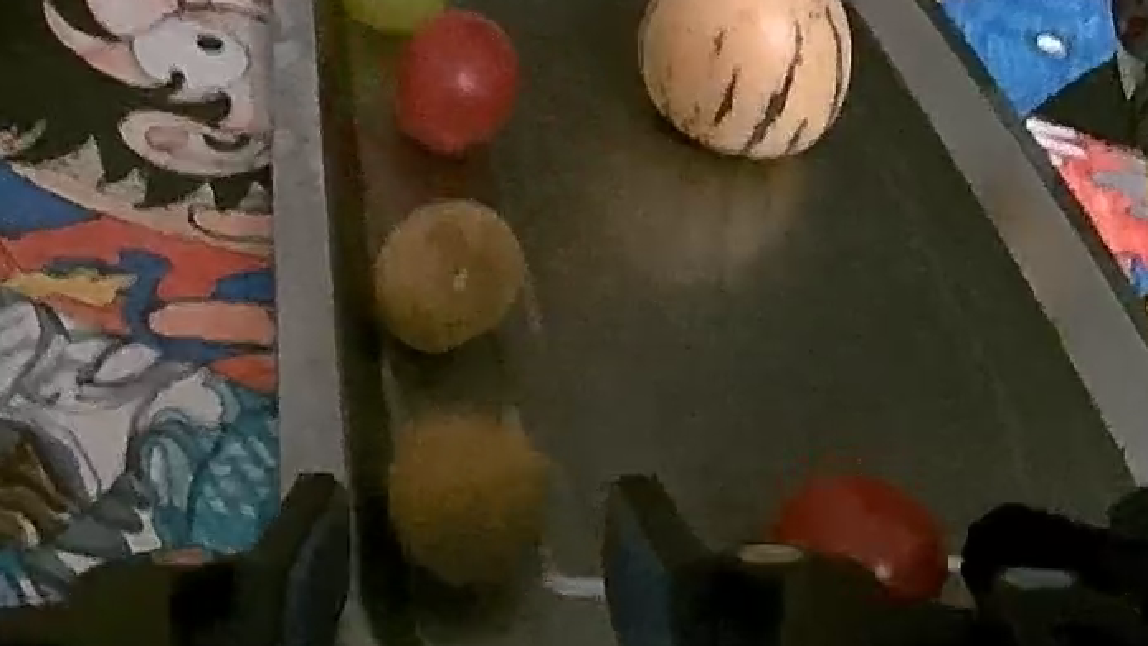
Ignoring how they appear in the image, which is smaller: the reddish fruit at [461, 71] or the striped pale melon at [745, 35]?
the reddish fruit
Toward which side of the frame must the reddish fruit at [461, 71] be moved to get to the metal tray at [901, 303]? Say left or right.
right
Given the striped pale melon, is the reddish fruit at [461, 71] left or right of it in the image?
left
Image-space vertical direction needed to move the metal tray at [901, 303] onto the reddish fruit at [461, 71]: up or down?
up
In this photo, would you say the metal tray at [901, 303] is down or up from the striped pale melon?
down
